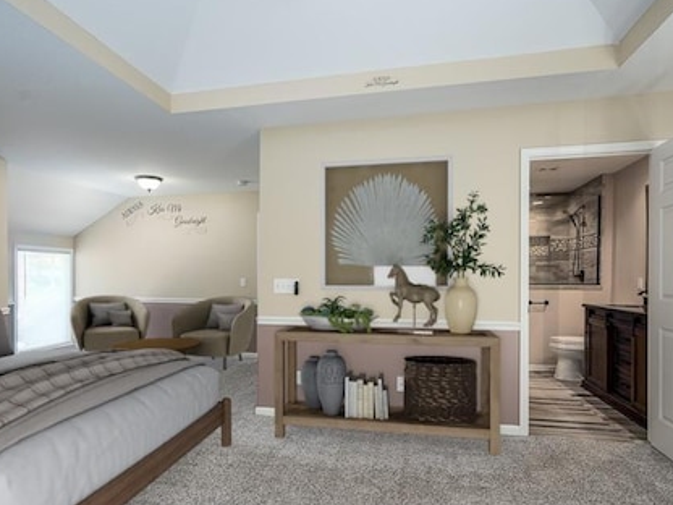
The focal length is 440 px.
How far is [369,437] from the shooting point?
307 centimetres

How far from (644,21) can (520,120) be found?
0.89 metres

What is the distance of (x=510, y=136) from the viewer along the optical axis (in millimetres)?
3320

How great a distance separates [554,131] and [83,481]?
347 centimetres

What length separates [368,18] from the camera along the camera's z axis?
281 centimetres

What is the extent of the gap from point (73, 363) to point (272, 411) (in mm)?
1720

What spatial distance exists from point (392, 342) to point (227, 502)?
1.40 meters

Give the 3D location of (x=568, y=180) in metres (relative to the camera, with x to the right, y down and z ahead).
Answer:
(2.63, -0.80, 5.22)

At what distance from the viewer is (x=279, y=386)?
10.0 feet

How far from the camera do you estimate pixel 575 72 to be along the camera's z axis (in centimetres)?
281

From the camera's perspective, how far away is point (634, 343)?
3.56 m

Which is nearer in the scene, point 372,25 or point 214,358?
point 372,25

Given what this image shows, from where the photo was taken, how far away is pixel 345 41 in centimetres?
293

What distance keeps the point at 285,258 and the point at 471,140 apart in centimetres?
169

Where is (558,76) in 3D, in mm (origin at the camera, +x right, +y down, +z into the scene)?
(1360, -1067, 2863)

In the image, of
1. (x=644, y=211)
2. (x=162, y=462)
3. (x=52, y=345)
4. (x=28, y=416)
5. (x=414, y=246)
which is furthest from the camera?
(x=52, y=345)

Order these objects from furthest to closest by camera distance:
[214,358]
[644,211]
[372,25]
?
[214,358]
[644,211]
[372,25]

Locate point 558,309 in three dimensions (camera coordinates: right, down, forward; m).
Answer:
(2.65, 0.71, 5.37)

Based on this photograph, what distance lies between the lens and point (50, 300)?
21.3ft

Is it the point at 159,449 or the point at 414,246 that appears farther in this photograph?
the point at 414,246

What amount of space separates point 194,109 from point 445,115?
1.89 m

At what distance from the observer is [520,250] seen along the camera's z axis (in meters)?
3.26

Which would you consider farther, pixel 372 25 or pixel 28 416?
pixel 372 25
